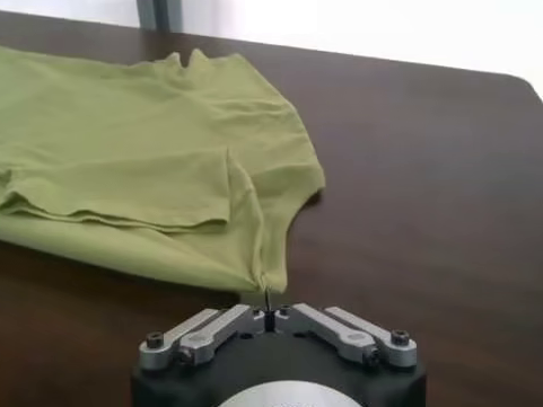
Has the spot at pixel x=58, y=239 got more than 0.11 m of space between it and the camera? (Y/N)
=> Y.
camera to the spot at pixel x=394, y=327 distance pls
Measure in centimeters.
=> Roughly 25.9 cm from the viewpoint.
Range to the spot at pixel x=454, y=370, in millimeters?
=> Close to 240 mm.
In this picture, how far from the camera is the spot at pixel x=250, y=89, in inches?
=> Approximately 19.3 in.
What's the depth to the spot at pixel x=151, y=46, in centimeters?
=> Maybe 58.7 cm.
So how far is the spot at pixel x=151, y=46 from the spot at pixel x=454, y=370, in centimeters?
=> That's roughly 58.6 cm.
